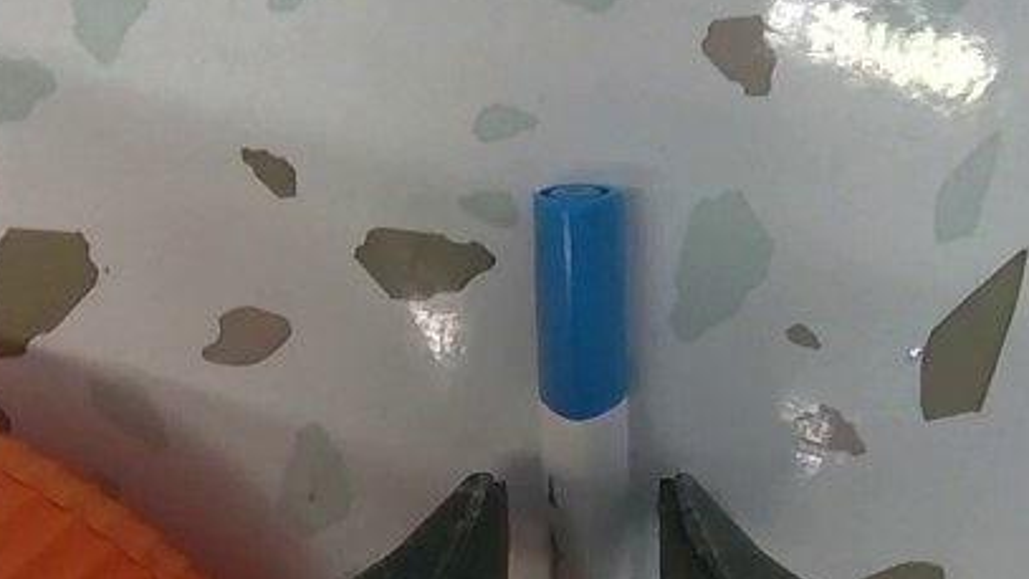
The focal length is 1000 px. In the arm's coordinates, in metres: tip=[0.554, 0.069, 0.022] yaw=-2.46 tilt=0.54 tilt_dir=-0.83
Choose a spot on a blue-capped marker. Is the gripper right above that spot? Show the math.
Blue-capped marker: pixel (582, 375)
Where the gripper would land: (579, 481)
Offset right in the picture ~ 0.001 m
Offset up in the picture ~ 0.020 m
Picture right, in the arm's axes = (cos(yaw), sin(yaw)) = (cos(-2.46), sin(-2.46)) = (-0.777, -0.630)
Picture up, in the arm's axes = (-sin(yaw), cos(yaw)) = (0.630, -0.777)
Move = offset right * picture right + offset up * picture up = 0.001 * (-0.777, -0.630) + 0.020 * (0.630, -0.777) = (0.012, -0.016) m
Target = tip + move = (0.554, 0.069) + (0.012, -0.016) = (0.566, 0.053) m
Distance to move = sqrt(0.012**2 + (-0.016)**2) = 0.02000 m
Lined up (within 0.02 m)? 0.02000 >= 0.02, so no
